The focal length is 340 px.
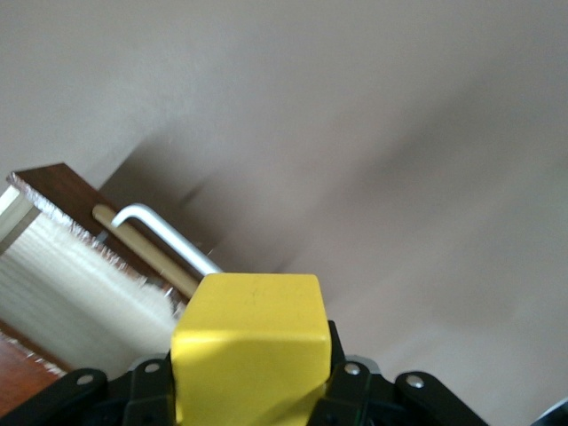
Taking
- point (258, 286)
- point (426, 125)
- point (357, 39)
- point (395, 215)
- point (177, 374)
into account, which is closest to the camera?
point (177, 374)

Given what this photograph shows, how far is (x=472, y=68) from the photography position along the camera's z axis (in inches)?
17.54

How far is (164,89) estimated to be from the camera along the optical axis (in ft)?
1.447

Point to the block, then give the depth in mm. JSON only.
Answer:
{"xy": [248, 351], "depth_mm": 109}

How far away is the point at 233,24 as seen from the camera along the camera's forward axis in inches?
16.59

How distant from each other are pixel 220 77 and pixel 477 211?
0.410 m

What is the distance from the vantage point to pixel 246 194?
48.7cm

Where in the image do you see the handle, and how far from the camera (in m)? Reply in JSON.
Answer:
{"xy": [173, 238], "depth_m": 0.344}

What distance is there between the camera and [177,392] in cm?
11.5

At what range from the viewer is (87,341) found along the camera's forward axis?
1.373 feet

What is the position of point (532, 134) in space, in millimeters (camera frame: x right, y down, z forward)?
(343, -111, 473)

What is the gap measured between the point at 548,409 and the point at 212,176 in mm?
724

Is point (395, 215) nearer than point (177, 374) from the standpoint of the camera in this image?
No

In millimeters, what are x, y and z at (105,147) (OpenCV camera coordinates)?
(-245, -90, 461)

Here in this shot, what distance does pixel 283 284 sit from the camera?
0.143 m

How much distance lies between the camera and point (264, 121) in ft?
1.500

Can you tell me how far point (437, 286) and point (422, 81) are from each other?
309 millimetres

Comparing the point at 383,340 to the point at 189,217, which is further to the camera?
the point at 383,340

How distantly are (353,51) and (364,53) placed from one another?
0.014m
